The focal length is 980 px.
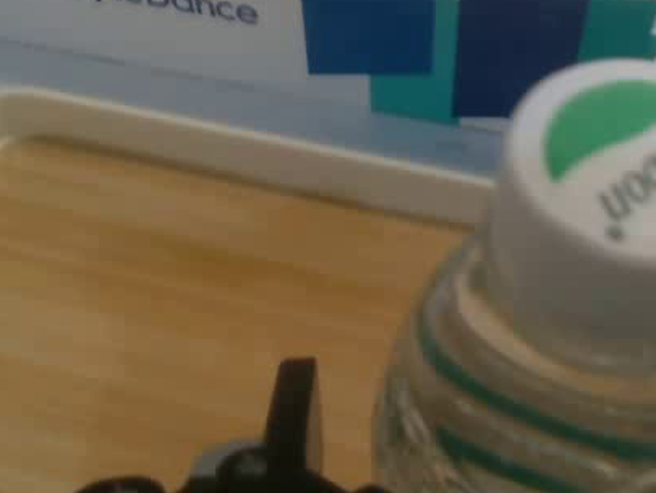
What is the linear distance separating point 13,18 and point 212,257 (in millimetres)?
140

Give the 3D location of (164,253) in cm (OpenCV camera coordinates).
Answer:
(-5.5, 0.2, 33.5)

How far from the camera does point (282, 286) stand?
0.325 meters

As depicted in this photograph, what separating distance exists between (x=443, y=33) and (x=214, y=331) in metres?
0.126

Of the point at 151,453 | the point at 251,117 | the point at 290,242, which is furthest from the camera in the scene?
the point at 251,117

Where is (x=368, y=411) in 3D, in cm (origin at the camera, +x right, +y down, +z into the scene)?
(1.2, 5.0, 29.9)

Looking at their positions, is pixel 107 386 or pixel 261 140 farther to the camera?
pixel 261 140

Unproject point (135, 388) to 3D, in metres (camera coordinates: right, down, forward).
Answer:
(-0.059, 0.044, 0.306)

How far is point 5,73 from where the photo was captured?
1.292 feet

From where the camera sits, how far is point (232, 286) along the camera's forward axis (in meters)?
0.326

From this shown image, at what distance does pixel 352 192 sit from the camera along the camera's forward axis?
34.1cm

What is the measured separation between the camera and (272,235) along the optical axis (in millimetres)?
336

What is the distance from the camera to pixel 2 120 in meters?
0.361

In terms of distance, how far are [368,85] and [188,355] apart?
0.400ft

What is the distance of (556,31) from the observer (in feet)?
1.036

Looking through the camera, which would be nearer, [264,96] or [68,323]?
[68,323]

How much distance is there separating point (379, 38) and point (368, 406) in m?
0.129

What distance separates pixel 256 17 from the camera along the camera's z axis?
350mm

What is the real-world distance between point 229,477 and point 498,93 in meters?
0.245

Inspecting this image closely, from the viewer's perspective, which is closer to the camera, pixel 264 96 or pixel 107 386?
pixel 107 386

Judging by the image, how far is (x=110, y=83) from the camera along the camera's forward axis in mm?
388

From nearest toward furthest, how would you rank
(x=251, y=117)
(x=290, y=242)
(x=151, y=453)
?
(x=151, y=453)
(x=290, y=242)
(x=251, y=117)

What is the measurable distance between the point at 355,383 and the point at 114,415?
0.241 feet
